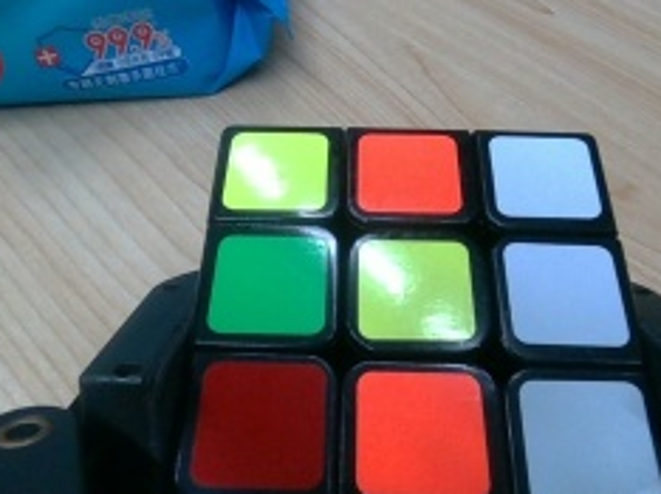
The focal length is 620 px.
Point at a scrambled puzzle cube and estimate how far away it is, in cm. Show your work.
Location: (416, 326)
Edges: (195, 344), (639, 352)
Size in the image = √((639 - 195)² + (352 - 344)²) = 444 px
Real size ≈ 4.8 cm
Depth = focal length × real size / size in the image = 620 × 4.8 / 444 = 6.7 cm
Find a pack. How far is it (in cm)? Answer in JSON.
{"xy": [4, 35], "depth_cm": 17.9}
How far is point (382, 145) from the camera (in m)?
0.078
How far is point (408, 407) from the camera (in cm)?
6.2
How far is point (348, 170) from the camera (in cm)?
7.7
